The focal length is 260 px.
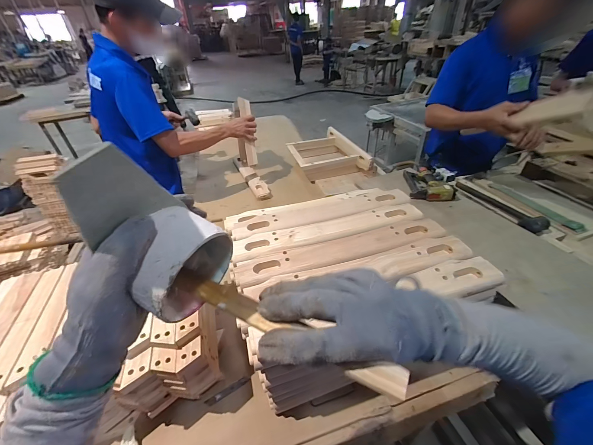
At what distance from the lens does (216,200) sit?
123.8cm

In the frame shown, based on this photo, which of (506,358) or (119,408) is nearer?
(506,358)

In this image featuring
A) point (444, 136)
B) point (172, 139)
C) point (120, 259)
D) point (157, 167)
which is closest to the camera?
point (120, 259)

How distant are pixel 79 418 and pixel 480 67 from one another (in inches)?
58.71

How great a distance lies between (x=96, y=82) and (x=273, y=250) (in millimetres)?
908

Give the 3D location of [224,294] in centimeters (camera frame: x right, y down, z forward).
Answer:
(-6.2, 6.1, 22.6)

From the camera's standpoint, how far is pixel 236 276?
54.3 centimetres

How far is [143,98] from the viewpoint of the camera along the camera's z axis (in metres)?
0.94

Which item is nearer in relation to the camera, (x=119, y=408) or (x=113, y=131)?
(x=119, y=408)

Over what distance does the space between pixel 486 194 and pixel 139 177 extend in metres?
1.12

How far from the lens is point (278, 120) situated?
202.4cm

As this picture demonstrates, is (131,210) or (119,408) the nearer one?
(131,210)

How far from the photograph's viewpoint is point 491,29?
1011mm

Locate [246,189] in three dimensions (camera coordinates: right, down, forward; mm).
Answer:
(-245, -161, 1284)

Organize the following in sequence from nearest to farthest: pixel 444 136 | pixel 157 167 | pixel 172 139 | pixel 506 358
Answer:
pixel 506 358 → pixel 172 139 → pixel 157 167 → pixel 444 136

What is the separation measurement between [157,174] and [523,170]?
1.67 metres

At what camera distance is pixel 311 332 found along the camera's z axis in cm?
17.3

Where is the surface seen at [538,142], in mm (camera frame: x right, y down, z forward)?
(945, -312, 1032)

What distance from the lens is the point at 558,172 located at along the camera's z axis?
116.6 cm

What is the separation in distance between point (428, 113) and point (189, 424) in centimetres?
138.6

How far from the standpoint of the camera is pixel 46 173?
1.85 meters

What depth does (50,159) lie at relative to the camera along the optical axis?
1.87 meters

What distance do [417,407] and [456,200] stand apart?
2.205 feet
